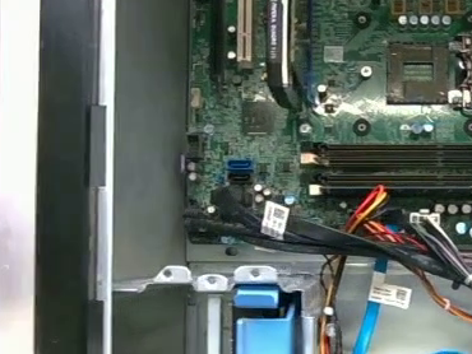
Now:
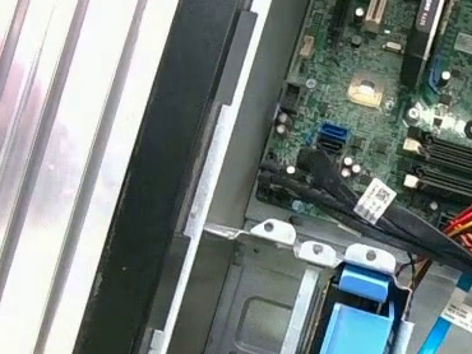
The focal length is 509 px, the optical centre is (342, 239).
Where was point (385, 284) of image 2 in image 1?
[274, 292]
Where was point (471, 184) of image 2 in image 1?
[372, 175]
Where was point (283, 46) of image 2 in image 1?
[172, 104]
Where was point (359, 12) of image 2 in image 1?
[231, 54]
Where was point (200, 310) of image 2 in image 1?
[165, 353]
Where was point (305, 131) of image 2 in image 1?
[216, 172]
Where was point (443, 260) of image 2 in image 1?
[351, 252]
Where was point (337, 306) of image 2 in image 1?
[240, 321]
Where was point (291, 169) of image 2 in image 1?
[212, 209]
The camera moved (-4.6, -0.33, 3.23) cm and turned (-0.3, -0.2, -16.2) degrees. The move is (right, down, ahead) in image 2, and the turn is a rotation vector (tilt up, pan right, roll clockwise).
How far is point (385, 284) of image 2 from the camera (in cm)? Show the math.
In image 1: (274, 292)
Lens distortion: small
With the camera's turn undone = (274, 292) rotated by (0.3, 0.2, 16.2) degrees = (264, 269)
Disparity in x = 264 - 385 = -121 px
Pixels from centre = 264 - 342 = -78 px
Depth = (focal length × move right - pixels from centre × move ahead) / disparity = (509 × (-4.6) - (-78) × 3.23) / (-121) = (-2341.4 - (-251.94)) / (-121) = -2089.46 / (-121) = 17.3 cm
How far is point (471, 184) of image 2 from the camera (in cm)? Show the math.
In image 1: (372, 175)
Lens distortion: small
With the camera's turn undone = (372, 175) rotated by (0.3, 0.2, 16.2) degrees = (391, 183)
Disparity in x = 391 - 471 = -80 px
Pixels from centre = 391 - 342 = 49 px
Depth = (focal length × move right - pixels from centre × move ahead) / disparity = (509 × (-4.6) - 49 × 3.23) / (-80) = (-2341.4 - 158.27) / (-80) = -2499.67 / (-80) = 31.2 cm
